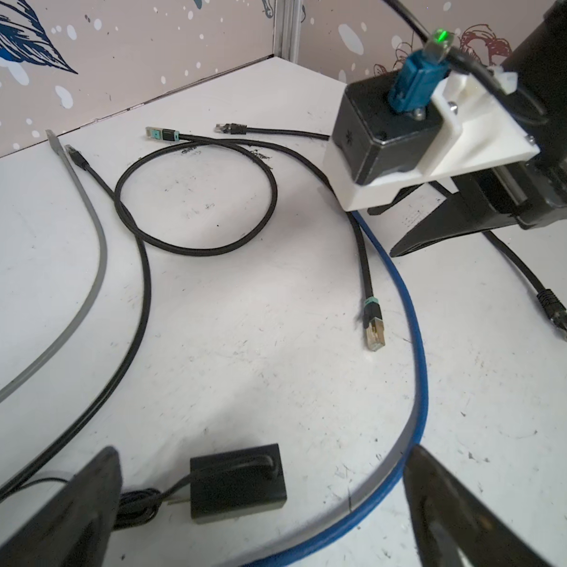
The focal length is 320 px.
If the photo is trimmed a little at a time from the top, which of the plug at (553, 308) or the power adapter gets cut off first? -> the plug
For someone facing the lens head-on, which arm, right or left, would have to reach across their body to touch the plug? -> right
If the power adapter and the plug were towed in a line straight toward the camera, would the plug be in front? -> no
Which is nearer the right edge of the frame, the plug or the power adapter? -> the plug
